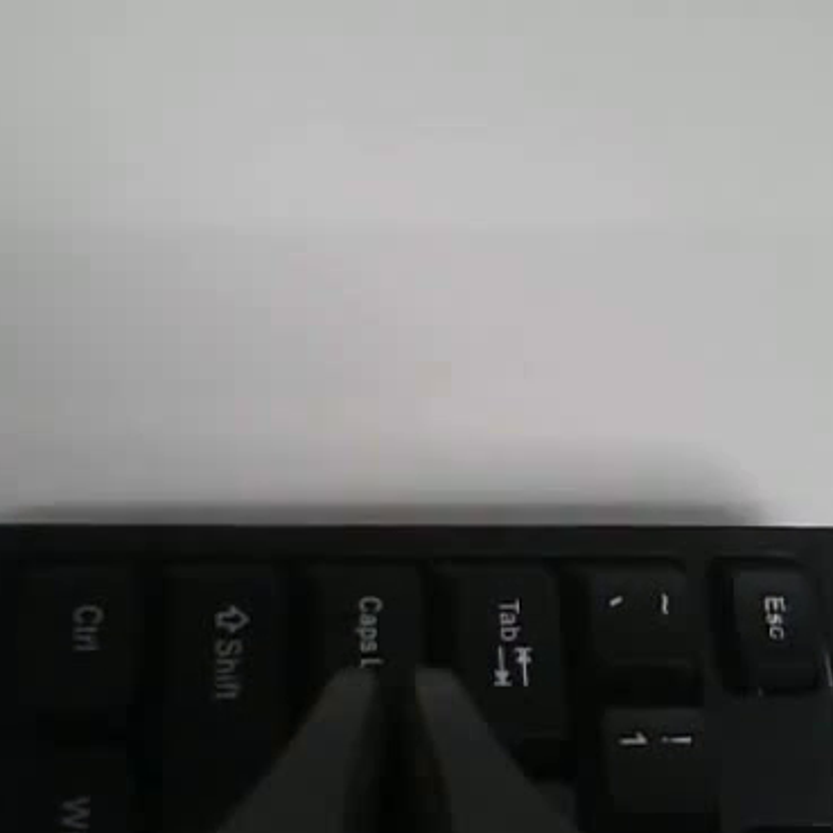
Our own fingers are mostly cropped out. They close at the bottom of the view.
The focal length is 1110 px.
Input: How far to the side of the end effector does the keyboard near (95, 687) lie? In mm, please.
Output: Left: 38 millimeters
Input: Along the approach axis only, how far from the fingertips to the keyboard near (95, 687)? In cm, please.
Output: 2.6 centimeters
